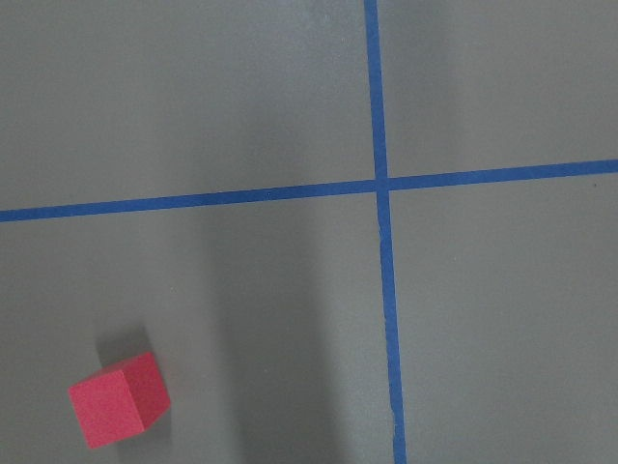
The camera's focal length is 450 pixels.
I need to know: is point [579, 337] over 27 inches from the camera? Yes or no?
No
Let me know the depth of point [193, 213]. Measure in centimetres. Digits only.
37.7
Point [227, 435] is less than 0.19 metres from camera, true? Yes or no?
No
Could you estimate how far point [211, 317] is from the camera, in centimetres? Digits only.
37.9
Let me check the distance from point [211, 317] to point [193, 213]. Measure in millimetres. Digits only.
90
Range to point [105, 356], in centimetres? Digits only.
39.1
